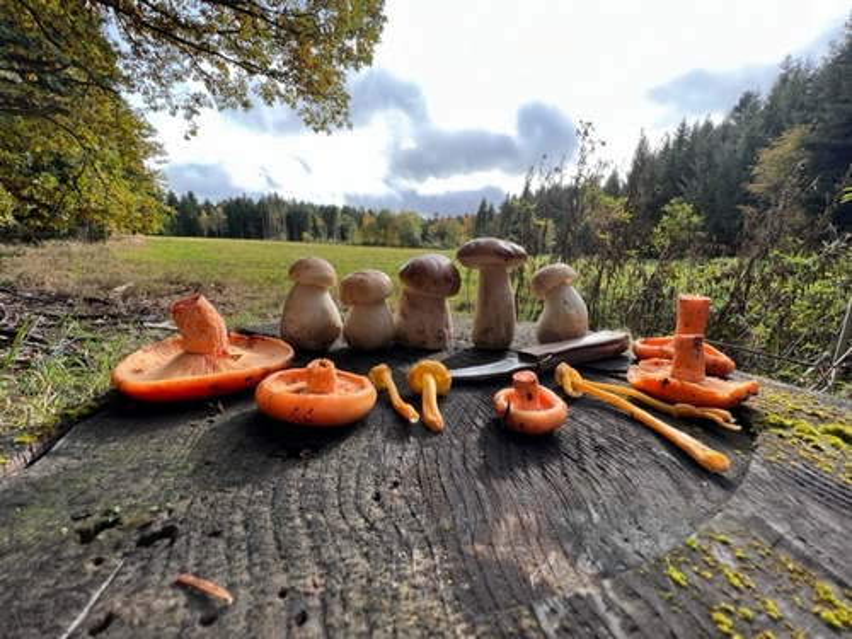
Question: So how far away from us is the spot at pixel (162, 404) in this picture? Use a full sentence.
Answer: Along the camera's viewing axis, the spot at pixel (162, 404) is 318 mm out.

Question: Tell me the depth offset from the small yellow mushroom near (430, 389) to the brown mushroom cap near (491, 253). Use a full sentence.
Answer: Relative to the small yellow mushroom near (430, 389), the brown mushroom cap near (491, 253) is further back by 104 mm.

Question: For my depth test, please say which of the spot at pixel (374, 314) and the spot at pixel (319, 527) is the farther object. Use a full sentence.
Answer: Looking at the spot at pixel (374, 314) and the spot at pixel (319, 527), the one further back is the spot at pixel (374, 314).

